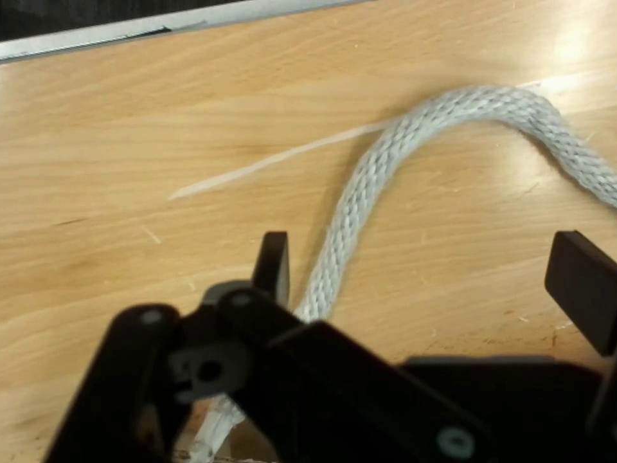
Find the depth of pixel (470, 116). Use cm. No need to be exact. Pixel (470, 116) sits about 24 cm away.
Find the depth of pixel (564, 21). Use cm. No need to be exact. Pixel (564, 21) sits about 24 cm away.
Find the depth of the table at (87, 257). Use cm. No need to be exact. The table at (87, 257) sits about 25 cm away.
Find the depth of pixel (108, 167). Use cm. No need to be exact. Pixel (108, 167) sits about 24 cm away.
